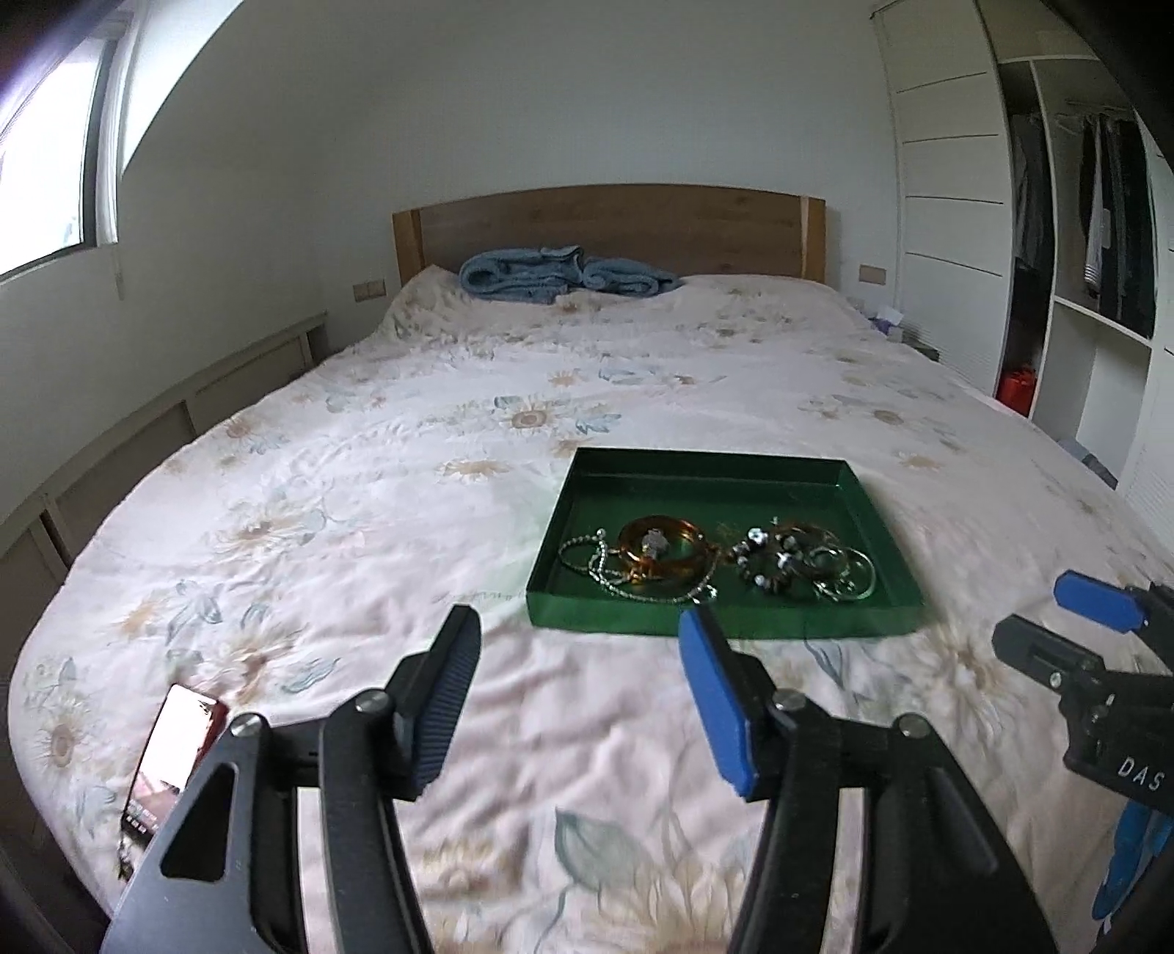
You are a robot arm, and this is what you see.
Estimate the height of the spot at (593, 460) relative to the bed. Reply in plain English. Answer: It's 18 mm up.
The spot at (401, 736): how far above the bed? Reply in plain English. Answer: Its height is 177 mm.
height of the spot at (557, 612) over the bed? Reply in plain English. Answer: It's 15 mm up.
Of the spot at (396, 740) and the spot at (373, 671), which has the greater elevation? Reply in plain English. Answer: It's the spot at (396, 740).
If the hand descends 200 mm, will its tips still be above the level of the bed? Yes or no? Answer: No
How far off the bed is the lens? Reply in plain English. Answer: It's 247 mm up.
